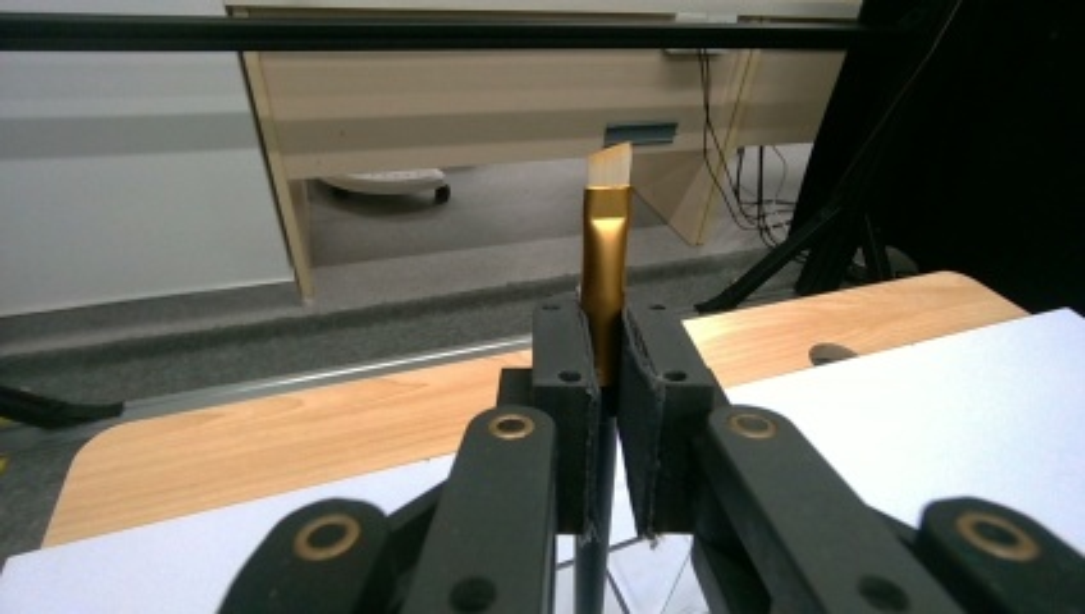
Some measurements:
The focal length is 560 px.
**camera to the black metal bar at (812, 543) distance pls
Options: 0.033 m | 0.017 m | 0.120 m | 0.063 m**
0.063 m

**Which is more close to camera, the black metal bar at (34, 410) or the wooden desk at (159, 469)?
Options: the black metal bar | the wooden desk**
the wooden desk

